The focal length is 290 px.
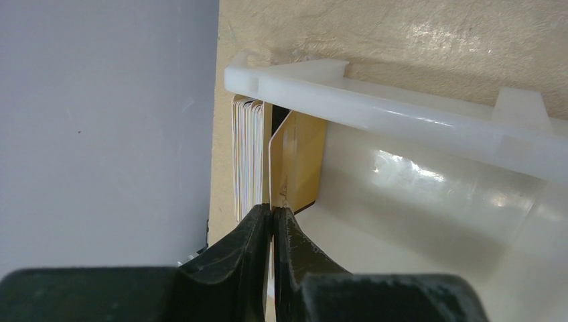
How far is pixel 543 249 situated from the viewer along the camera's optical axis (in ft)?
0.472

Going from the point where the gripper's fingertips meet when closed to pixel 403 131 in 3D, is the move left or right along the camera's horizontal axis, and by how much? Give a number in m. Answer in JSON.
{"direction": "right", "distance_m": 0.047}

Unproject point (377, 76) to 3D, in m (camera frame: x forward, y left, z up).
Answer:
(0.163, -0.050, 0.049)

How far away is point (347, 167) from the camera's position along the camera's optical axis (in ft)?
0.640

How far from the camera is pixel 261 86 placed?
12.8cm

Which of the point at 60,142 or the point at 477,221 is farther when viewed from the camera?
the point at 60,142

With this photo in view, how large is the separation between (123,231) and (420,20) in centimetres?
31.0

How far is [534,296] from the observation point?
154 millimetres

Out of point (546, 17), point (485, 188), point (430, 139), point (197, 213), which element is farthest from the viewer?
point (197, 213)

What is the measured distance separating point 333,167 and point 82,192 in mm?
206

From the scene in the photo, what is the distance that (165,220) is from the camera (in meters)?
0.334

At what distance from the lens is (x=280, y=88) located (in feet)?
0.401

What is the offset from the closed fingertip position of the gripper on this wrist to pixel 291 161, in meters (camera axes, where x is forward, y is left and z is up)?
(0.021, -0.009, 0.026)

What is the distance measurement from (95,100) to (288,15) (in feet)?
0.507

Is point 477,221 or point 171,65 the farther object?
point 171,65

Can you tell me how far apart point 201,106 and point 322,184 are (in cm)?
16.2

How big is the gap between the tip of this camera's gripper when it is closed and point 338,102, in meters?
0.067

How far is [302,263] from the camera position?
76 mm

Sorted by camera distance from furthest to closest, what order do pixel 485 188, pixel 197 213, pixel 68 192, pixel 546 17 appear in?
1. pixel 197 213
2. pixel 68 192
3. pixel 485 188
4. pixel 546 17

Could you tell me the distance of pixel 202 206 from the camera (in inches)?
14.91

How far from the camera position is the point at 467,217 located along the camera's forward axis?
160 mm

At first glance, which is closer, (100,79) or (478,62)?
(478,62)

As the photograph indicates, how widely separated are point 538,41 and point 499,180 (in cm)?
6.5

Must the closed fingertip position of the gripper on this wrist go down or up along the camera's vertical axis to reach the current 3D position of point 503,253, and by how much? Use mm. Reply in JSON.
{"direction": "down", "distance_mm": 25}

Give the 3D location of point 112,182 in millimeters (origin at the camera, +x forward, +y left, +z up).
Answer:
(255, 158, -17)

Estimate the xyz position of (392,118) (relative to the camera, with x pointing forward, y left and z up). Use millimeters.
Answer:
(99, -36, 15)
